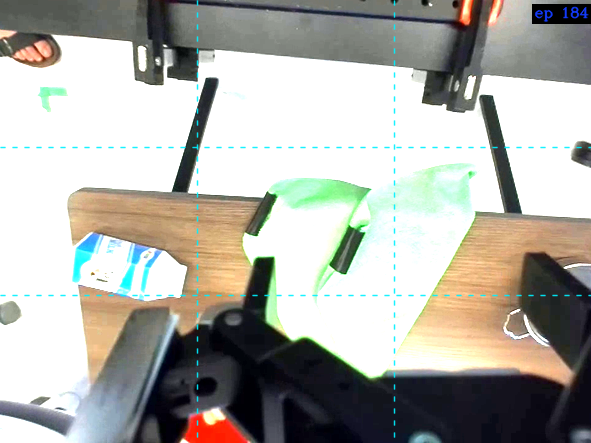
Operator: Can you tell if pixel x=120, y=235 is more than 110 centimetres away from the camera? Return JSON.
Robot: {"value": false}
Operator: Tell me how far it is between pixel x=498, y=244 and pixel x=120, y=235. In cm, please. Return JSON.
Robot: {"value_cm": 39.7}
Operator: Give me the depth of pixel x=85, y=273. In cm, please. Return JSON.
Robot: {"value_cm": 47.2}
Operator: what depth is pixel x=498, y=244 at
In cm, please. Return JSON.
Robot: {"value_cm": 45.7}
